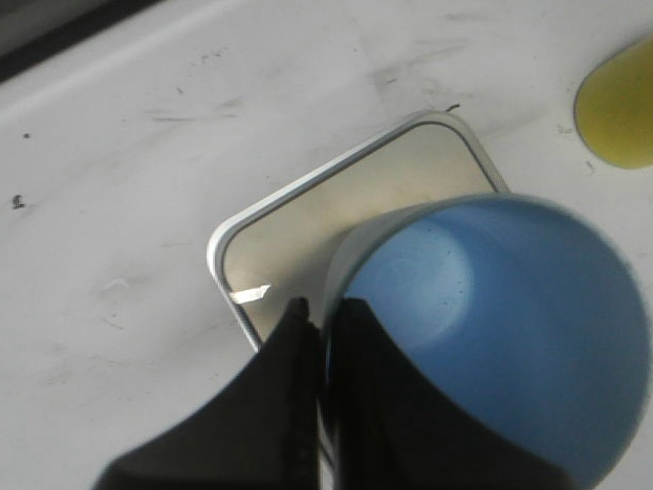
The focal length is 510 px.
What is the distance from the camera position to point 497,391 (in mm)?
172

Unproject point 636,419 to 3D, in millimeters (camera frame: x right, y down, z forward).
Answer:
(86, 48, 146)

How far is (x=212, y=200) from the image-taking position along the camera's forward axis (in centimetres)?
27.6

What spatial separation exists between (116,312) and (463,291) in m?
0.18

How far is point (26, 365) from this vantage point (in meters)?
0.27

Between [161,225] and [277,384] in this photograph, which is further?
[161,225]

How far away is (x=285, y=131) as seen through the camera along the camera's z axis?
27.9cm

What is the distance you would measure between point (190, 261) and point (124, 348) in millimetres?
55

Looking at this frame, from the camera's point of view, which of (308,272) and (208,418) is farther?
(308,272)

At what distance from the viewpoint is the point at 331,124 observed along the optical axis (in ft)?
0.92

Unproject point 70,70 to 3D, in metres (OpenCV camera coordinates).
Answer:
(-0.138, -0.094, 0.277)

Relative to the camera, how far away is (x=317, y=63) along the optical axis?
0.28m

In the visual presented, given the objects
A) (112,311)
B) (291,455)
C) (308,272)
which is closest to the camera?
(291,455)

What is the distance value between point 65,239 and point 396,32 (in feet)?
0.70

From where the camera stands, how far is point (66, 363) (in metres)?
0.27

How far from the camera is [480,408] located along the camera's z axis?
0.561 ft

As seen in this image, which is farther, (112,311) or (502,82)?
(502,82)

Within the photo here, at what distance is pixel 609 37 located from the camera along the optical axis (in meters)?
0.30

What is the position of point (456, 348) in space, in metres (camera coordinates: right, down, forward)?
(0.047, 0.037, 0.189)

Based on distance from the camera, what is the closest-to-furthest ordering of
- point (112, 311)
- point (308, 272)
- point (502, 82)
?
point (308, 272), point (112, 311), point (502, 82)

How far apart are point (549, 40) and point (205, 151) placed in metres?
0.21

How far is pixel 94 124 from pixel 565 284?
24.1 cm

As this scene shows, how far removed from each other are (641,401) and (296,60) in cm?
22.7
